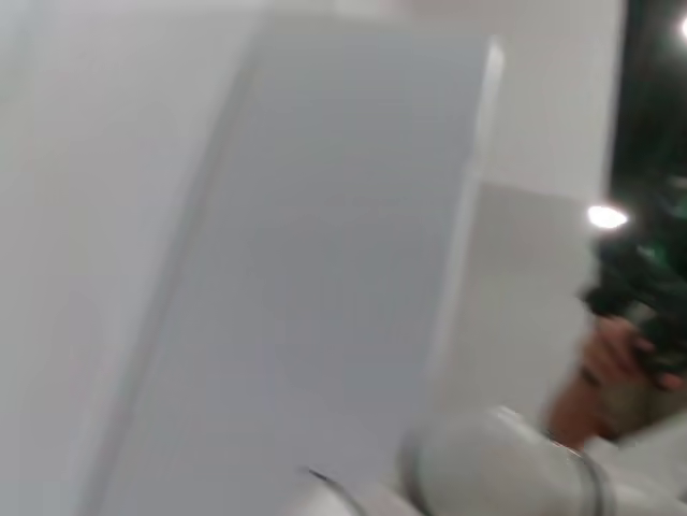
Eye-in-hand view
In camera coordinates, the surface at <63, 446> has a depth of seventy-seven centimetres.
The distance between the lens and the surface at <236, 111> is one hundred five centimetres.
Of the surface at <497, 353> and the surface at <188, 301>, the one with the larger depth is the surface at <497, 353>.
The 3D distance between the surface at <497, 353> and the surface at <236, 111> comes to one hundred twenty-two centimetres.
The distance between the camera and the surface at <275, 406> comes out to eighty-four centimetres.
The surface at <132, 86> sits eighty-one centimetres from the camera.
